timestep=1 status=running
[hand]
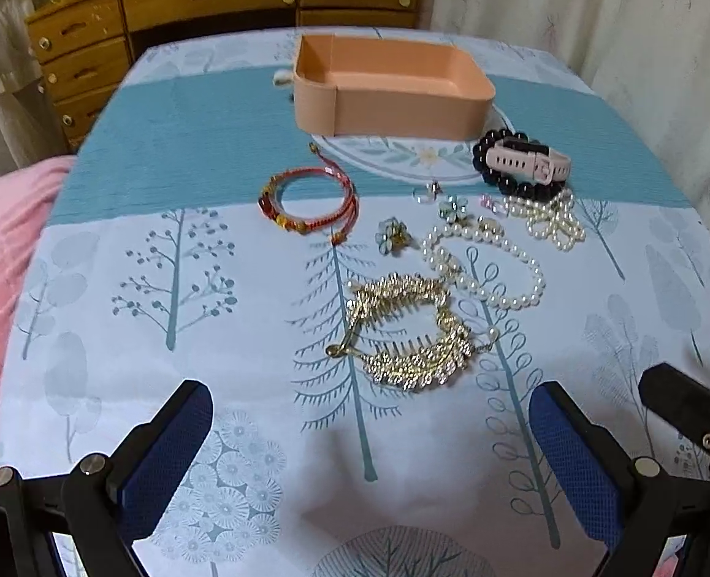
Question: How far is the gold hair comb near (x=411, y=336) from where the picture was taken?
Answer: 8.0 in

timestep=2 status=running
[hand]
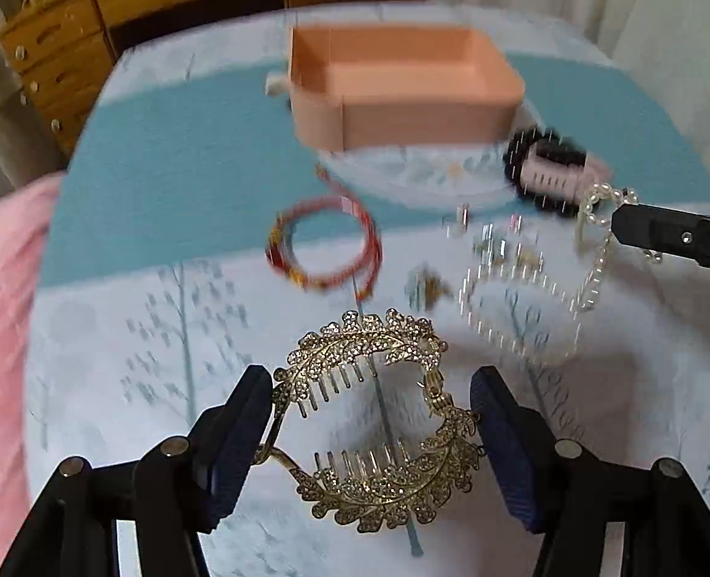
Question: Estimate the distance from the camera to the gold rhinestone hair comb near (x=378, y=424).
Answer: 7.0 in

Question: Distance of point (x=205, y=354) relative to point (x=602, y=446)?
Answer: 9.0 in

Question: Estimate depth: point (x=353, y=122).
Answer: 9.1 in

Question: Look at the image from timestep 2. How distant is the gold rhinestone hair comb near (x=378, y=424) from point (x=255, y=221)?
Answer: 5.6 in

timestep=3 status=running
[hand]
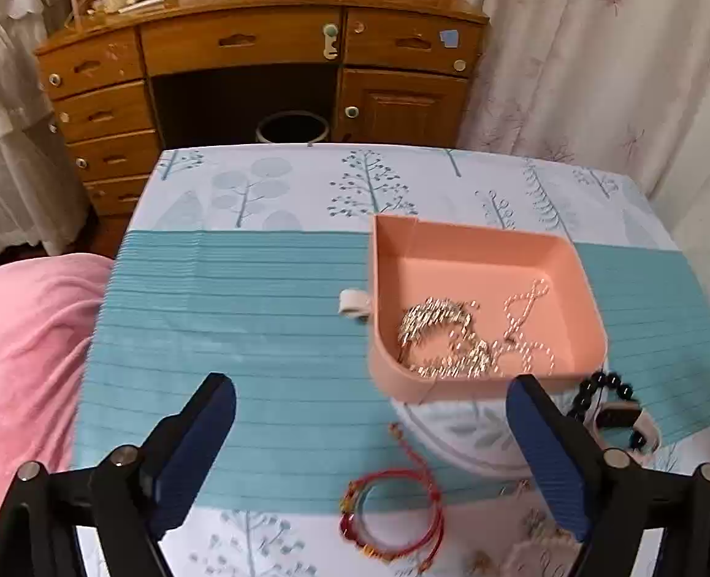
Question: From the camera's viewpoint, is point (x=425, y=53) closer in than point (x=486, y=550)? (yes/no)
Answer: no

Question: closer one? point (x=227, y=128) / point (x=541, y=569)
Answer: point (x=541, y=569)

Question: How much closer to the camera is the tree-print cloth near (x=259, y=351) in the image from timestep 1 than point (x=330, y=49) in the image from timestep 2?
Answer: 4.0 in

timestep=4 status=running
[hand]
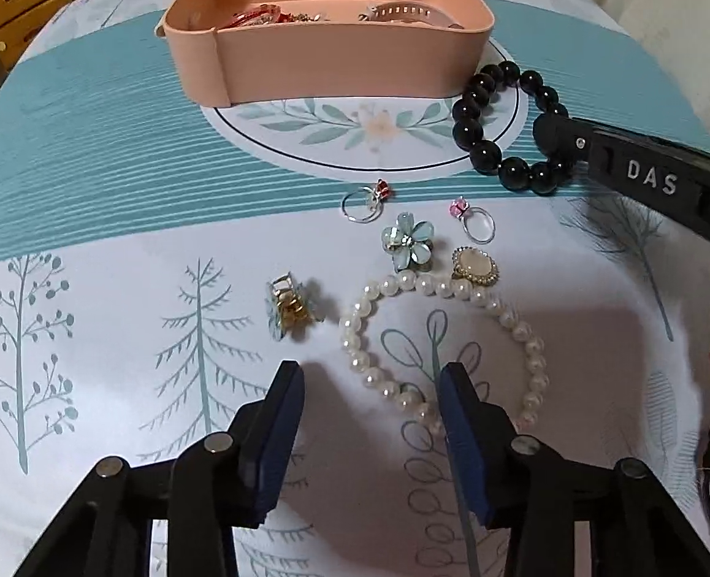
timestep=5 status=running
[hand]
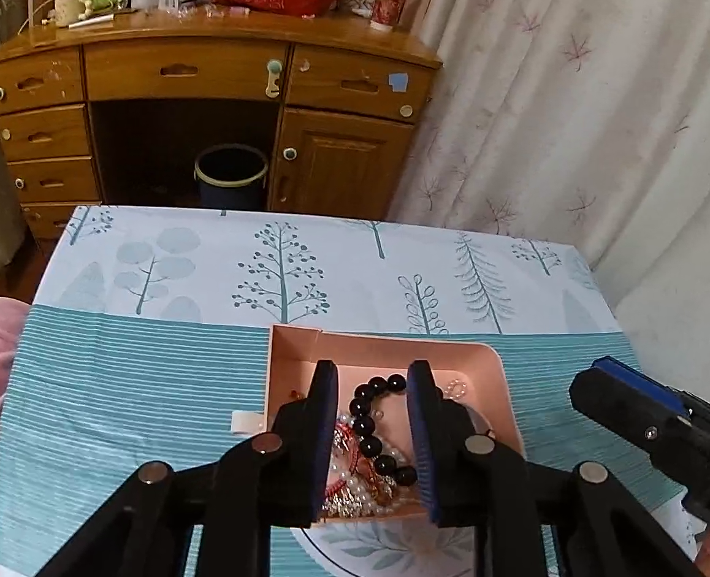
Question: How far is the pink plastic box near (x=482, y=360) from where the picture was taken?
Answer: 11.3 in

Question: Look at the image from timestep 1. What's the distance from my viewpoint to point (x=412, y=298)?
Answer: 8.4 in

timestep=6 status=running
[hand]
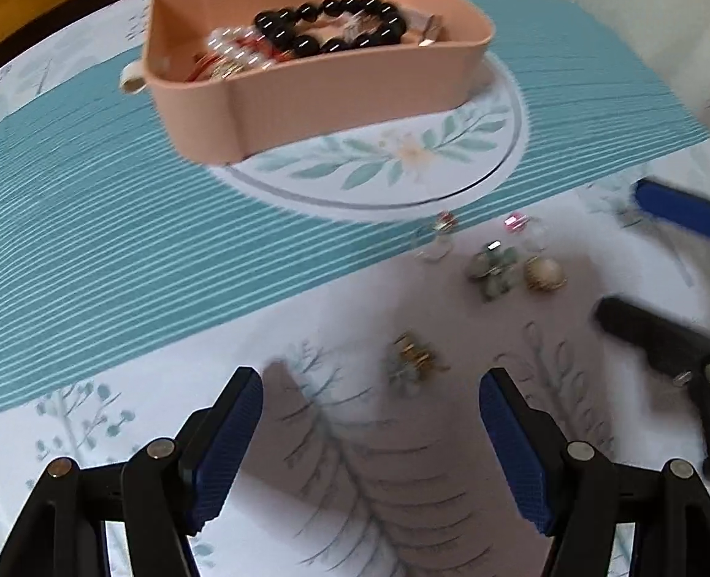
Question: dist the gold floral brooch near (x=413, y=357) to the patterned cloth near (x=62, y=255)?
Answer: 6.5 in

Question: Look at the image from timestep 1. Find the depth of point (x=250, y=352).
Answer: 7.6 in

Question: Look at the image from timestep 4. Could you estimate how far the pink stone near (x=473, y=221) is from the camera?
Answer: 6.1 in

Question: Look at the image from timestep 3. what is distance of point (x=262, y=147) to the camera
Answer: 15.6 in

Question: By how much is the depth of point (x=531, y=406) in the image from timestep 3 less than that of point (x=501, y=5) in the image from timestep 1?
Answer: 18.9 in

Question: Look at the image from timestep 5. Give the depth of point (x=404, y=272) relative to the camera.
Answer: 14.8 in

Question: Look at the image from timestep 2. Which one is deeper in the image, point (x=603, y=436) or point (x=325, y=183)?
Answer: point (x=325, y=183)

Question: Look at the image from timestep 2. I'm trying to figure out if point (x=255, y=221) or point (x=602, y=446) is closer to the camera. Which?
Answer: point (x=602, y=446)

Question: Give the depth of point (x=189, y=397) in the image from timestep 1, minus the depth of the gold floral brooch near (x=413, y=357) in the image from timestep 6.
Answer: -1.5 in

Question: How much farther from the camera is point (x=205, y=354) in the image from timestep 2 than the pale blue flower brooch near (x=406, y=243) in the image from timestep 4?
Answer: 1.9 in

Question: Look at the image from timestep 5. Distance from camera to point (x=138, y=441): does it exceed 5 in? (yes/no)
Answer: yes

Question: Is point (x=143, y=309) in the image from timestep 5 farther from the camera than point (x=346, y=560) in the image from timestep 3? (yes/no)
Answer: yes

